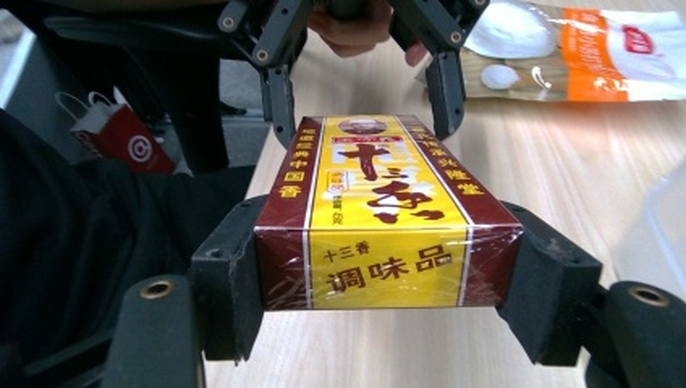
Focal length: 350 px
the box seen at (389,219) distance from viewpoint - 0.08 m
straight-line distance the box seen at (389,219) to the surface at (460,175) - 0.04 m
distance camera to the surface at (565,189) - 0.23 m
